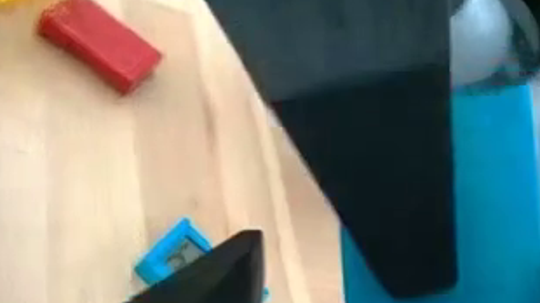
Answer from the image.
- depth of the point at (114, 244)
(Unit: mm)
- Estimated at 298 millimeters.
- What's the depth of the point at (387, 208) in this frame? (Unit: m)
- Somewhere near 0.081 meters.
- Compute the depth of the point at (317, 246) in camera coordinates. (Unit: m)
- Somewhere near 0.362 meters.
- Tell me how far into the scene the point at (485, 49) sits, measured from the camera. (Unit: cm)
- Its depth is about 29.2 centimeters.
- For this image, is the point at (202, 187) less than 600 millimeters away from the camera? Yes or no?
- Yes.
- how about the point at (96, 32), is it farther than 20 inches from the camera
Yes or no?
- No.
